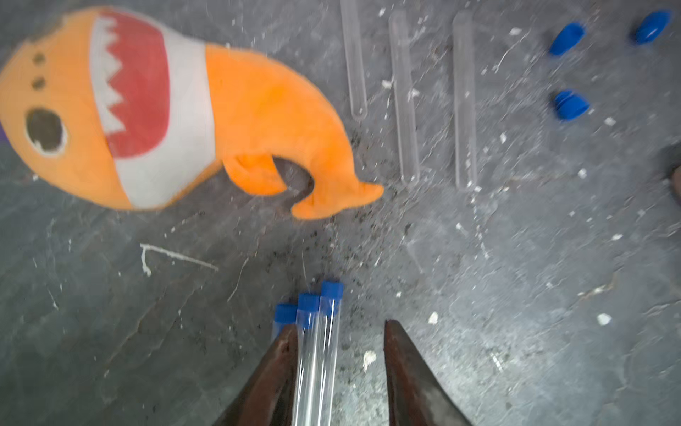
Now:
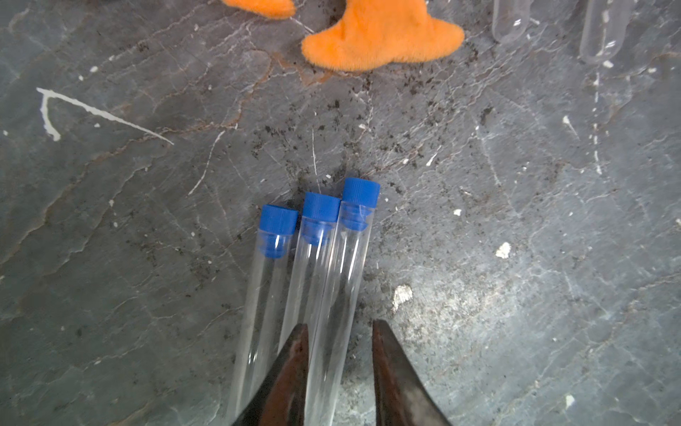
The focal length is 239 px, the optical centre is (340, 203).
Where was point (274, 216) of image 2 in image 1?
[281, 311]
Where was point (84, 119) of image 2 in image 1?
[166, 260]
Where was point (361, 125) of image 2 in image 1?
[331, 244]
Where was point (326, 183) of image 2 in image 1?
[312, 284]
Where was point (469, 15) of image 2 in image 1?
[389, 171]
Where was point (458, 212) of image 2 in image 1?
[399, 294]
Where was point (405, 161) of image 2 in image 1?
[361, 264]
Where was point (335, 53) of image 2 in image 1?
[309, 212]
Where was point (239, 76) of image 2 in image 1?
[256, 224]
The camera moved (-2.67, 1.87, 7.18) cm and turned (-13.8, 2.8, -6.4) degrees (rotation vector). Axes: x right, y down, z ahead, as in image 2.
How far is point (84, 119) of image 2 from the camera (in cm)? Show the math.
Same point in image 1: (166, 260)
Lens distortion: small
Corrected for the turn = (166, 260) rotated by (13.8, -2.8, 6.4) degrees = (149, 182)
Shift in x = 149 - 84 = 65 px
Pixels from centre = 149 - 340 = -191 px
Depth = (focal length * move right - pixels from centre * move ahead) / shift = (239 * (-2.67) - (-191) * 7.18) / 65 = (-638.13 - (-1371.38)) / 65 = 733.25 / 65 = 11.3 cm
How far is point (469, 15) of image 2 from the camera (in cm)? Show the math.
Same point in image 1: (389, 171)
Lens distortion: small, but non-square pixels can throw off triangulation
Depth by eye ~ 11.4 cm
